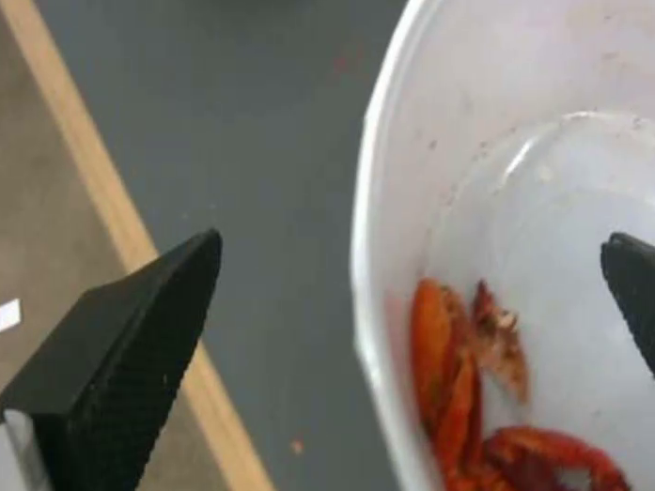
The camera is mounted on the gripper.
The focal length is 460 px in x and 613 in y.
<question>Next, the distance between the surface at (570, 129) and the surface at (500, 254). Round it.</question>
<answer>3 inches.</answer>
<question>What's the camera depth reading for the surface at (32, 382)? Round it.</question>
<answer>3 inches.</answer>
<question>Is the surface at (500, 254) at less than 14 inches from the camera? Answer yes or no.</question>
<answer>Yes.</answer>
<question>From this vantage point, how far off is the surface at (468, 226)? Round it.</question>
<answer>9 inches.</answer>
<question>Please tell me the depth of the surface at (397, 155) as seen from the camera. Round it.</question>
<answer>6 inches.</answer>
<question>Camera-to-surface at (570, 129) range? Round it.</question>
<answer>9 inches.</answer>
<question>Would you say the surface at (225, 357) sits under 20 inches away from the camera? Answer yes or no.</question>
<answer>Yes.</answer>
